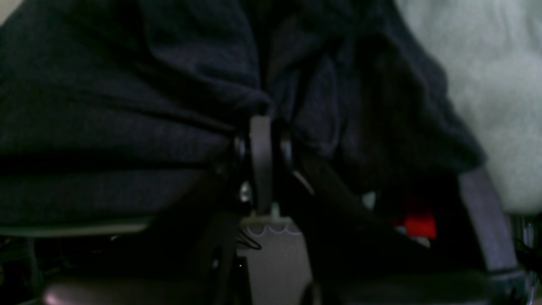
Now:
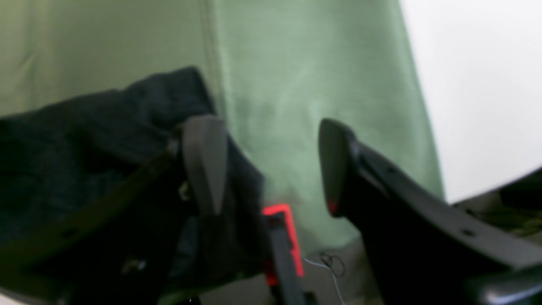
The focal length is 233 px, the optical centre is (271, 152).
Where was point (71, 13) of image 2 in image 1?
out of view
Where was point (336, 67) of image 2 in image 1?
out of view
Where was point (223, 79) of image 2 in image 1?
out of view
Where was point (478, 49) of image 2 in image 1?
out of view
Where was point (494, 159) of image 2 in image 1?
out of view
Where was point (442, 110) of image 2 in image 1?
out of view
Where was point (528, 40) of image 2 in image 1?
out of view
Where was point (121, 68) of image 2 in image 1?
out of view
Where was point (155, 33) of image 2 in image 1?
out of view
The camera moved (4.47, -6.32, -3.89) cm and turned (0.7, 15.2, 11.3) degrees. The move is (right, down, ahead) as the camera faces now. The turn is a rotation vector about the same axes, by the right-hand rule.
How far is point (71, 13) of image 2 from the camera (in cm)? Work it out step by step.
In image 1: out of view, so can't triangulate
Depth ≈ 17.4 cm
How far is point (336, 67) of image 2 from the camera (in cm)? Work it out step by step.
In image 1: out of view, so can't triangulate
Depth ≈ 19.6 cm
